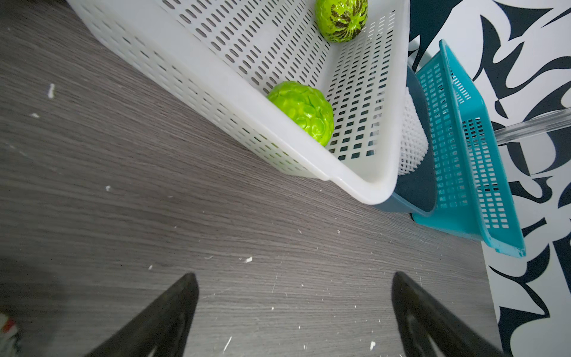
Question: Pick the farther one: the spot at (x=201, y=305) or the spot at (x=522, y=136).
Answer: The spot at (x=522, y=136) is the farther one.

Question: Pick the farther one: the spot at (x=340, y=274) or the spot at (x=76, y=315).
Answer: The spot at (x=340, y=274) is the farther one.

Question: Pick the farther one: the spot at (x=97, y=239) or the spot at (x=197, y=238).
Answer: The spot at (x=197, y=238) is the farther one.

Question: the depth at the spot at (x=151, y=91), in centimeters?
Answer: The camera is 16.2 cm from the spot at (x=151, y=91).

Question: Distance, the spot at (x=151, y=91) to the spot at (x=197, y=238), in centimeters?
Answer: Roughly 11.7 cm.

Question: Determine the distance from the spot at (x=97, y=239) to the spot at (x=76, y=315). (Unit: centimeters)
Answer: Around 3.8 cm, point to point.

